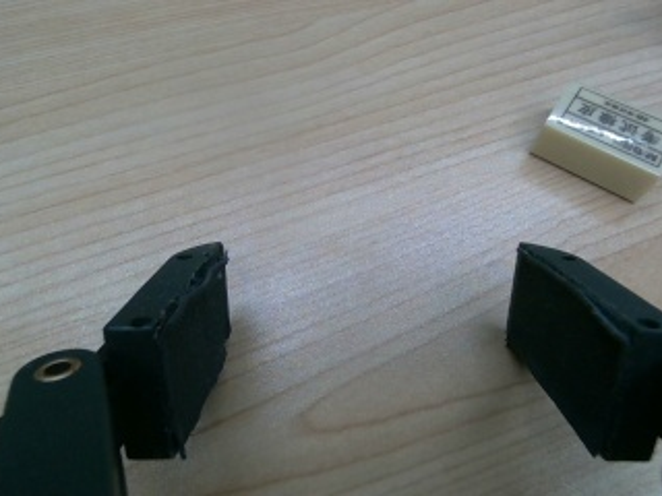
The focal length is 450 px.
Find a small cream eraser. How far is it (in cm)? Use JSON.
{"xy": [607, 139], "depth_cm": 11.9}
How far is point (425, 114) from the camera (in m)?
0.14
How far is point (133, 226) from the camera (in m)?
0.12
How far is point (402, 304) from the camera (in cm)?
11.0
